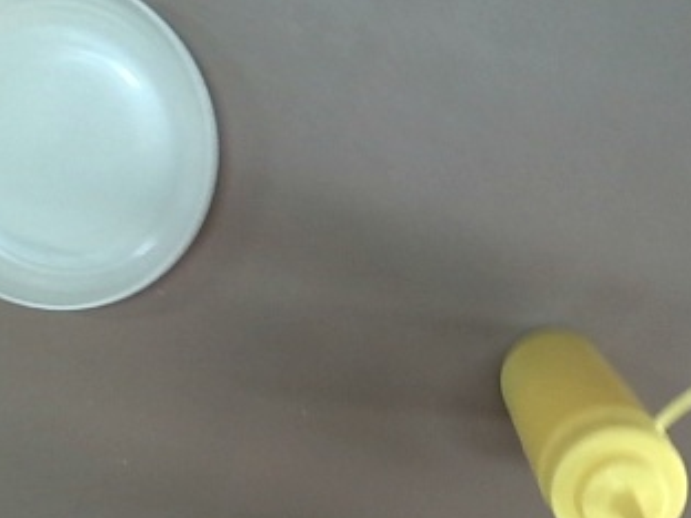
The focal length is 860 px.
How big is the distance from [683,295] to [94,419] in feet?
1.26

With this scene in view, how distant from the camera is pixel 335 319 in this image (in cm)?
53.9

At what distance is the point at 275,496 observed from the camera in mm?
564

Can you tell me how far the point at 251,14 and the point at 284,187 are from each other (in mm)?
102

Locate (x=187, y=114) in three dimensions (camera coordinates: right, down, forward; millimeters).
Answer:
(-93, -84, 506)

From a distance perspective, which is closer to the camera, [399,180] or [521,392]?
[521,392]

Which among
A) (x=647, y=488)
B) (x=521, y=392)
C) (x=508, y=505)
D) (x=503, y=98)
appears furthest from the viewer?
(x=508, y=505)

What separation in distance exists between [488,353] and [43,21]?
0.33 meters

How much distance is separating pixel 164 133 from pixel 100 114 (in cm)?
4.1

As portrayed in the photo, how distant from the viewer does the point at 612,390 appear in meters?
0.43

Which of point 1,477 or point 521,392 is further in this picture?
point 1,477

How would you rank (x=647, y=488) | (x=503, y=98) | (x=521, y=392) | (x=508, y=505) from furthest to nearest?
(x=508, y=505) > (x=503, y=98) > (x=521, y=392) > (x=647, y=488)

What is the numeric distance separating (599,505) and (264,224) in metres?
0.26

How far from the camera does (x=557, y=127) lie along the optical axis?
512mm

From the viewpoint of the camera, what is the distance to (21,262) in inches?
20.85

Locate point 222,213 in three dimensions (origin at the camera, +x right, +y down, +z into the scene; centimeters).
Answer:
(-7.6, -2.7, 52.9)

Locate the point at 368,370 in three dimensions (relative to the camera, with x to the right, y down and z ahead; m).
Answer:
(0.014, 0.072, 0.544)

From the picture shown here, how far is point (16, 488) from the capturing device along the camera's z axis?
571mm

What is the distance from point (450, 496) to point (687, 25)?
12.62 inches

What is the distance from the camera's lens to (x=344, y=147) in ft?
1.70

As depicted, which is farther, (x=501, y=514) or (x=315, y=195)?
(x=501, y=514)

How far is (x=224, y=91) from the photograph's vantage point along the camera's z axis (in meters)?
0.52

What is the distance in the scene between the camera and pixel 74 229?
529 mm
